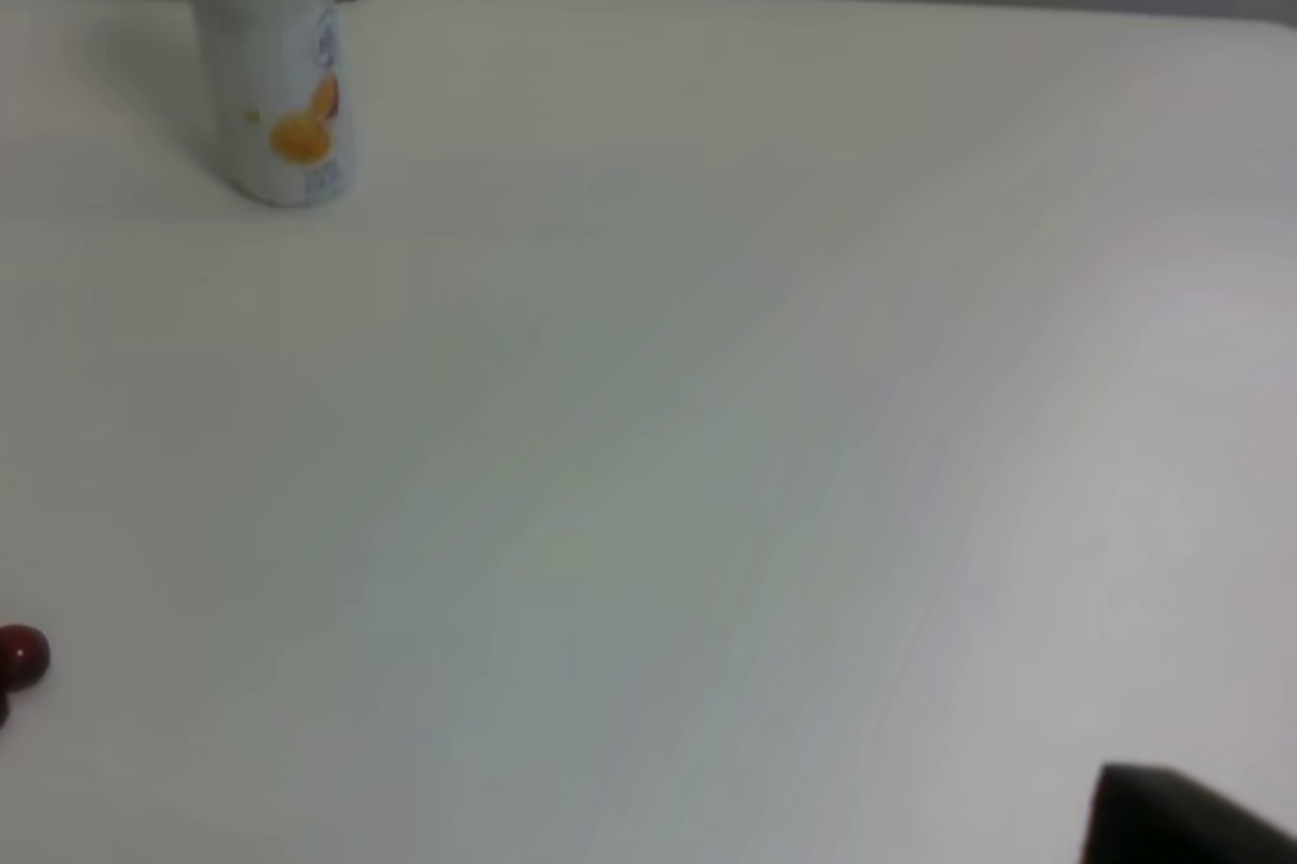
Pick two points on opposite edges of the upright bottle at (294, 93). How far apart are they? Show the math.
Actual span ≈ 4.8 cm
Endpoints: (208, 103), (342, 89)
Span in the image = √((342 - 208)² + (103 - 89)²) = 135 px
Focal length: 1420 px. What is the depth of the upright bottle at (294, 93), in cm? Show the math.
Depth = focal length × actual span / span in the image = 1420 × 4.8 / 135 = 50.5 cm
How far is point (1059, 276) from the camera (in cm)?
51.7
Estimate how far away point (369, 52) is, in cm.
59.0
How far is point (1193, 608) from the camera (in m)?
0.43
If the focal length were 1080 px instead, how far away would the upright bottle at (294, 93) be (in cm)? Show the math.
Depth = focal length × actual span / span in the image = 1080 × 4.8 / 135 = 38.4 cm
